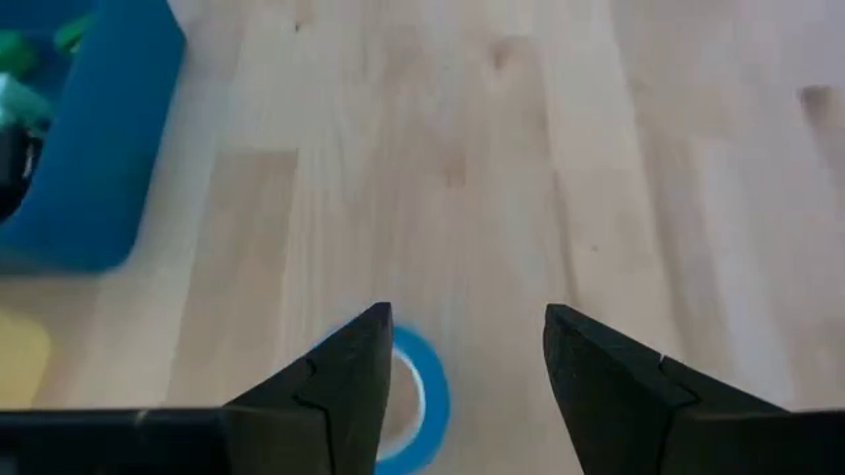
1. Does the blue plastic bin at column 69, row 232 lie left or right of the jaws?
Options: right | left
left
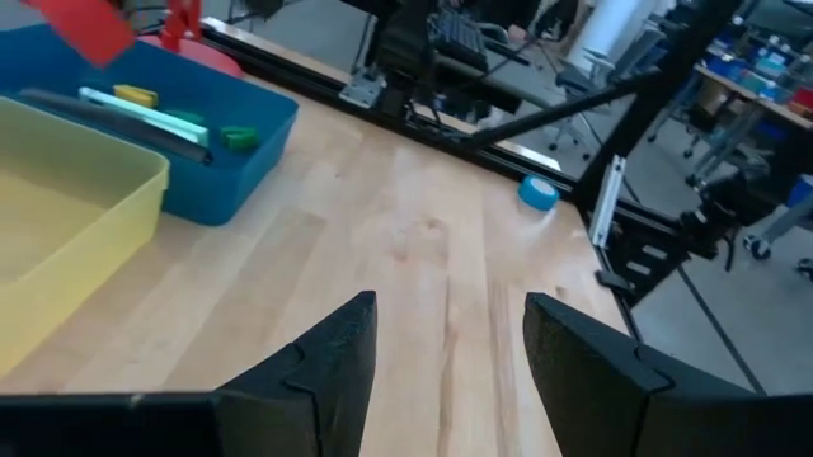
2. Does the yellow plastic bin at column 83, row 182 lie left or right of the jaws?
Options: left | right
left
